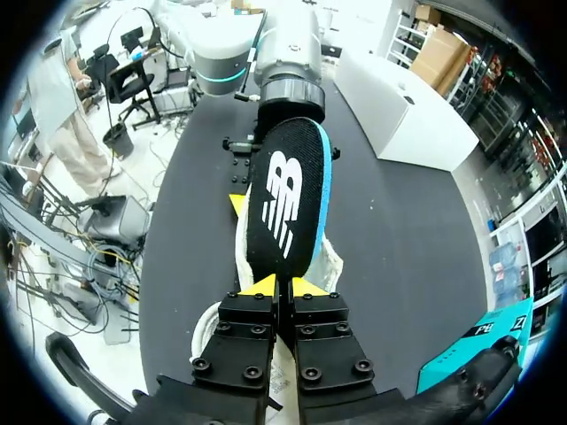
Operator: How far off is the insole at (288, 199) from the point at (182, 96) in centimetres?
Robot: 181.3
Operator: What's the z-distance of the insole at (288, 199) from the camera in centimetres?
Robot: 10.8
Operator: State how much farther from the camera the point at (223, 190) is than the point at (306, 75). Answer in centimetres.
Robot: 7.5
